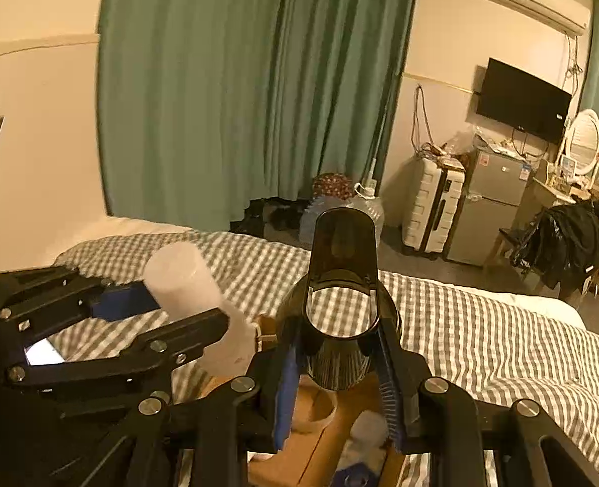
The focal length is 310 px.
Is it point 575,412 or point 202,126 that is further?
point 202,126

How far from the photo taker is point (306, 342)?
0.109 meters

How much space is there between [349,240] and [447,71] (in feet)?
7.207

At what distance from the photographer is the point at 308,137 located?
7.442ft

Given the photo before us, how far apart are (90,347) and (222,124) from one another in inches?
57.06

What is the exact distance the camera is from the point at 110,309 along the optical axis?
0.457ft

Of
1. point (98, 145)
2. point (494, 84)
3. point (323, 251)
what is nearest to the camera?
point (323, 251)

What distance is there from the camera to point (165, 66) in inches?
38.12

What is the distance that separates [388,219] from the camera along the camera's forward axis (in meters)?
2.304

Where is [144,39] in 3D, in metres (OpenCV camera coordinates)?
(-0.561, -0.689, 0.797)

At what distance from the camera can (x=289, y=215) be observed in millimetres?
2269

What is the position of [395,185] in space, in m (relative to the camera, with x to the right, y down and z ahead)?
(0.700, -0.431, 2.177)

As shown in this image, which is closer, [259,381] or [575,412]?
[259,381]

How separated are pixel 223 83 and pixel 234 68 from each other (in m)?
0.149

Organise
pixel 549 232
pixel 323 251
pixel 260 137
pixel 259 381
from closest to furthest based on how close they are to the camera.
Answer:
pixel 259 381
pixel 323 251
pixel 549 232
pixel 260 137

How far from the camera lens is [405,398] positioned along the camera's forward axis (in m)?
0.071

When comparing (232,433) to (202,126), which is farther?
(202,126)

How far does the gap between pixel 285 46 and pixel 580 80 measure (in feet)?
7.441

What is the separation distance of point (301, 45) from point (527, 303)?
2117 mm

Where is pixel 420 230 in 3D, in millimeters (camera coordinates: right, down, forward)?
(761, -86, 1859)

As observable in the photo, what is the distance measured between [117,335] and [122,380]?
0.323 metres

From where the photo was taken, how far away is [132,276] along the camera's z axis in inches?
20.34

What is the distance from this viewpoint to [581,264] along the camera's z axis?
2.965ft
